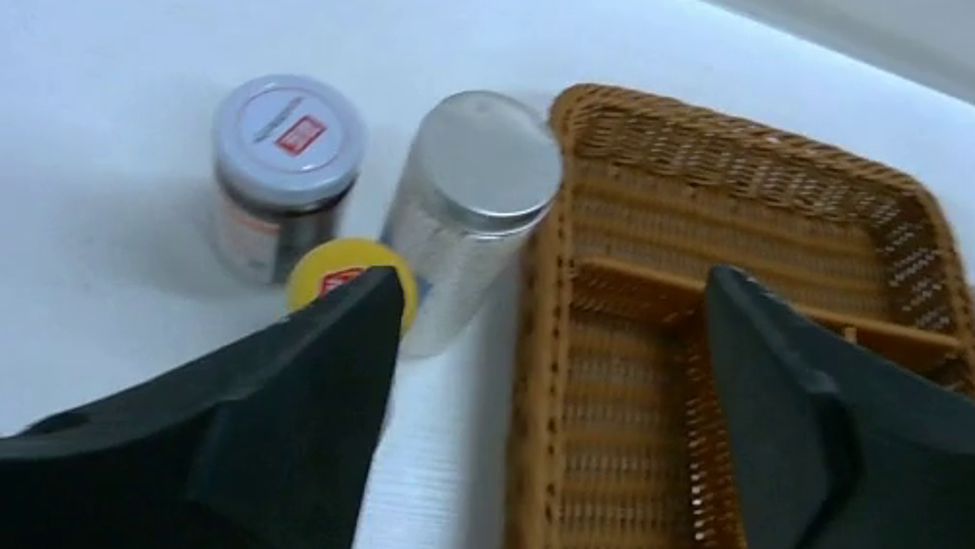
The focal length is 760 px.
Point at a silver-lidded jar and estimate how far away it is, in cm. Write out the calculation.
Location: (483, 169)
Edge pixels: (396, 195), (514, 254)
Span in pixels = √((514 - 396)² + (254 - 195)²) = 132 px
Actual span ≈ 5.2 cm
Distance from the camera = focal length · actual span / span in pixels = 760 · 5.2 / 132 = 29.9 cm
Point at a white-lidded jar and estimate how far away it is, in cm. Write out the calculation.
Location: (289, 136)
Edge pixels: (216, 178), (355, 178)
Span in pixels = 355 - 216 = 139 px
Actual span ≈ 5.6 cm
Distance from the camera = focal length · actual span / span in pixels = 760 · 5.6 / 139 = 30.6 cm
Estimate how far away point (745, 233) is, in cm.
51.0
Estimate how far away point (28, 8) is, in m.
0.404
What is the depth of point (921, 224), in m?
0.518
